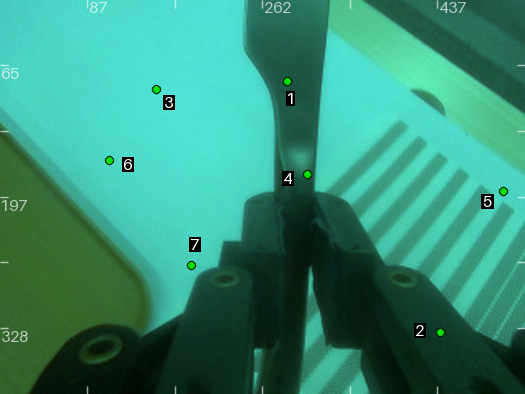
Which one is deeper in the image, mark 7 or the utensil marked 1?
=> Mark 7.
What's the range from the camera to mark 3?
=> Roughly 32.0 cm.
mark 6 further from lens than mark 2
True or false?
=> True.
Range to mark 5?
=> Roughly 31.6 cm.
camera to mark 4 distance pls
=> Roughly 8.7 cm.
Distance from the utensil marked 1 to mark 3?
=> Roughly 26.7 cm.
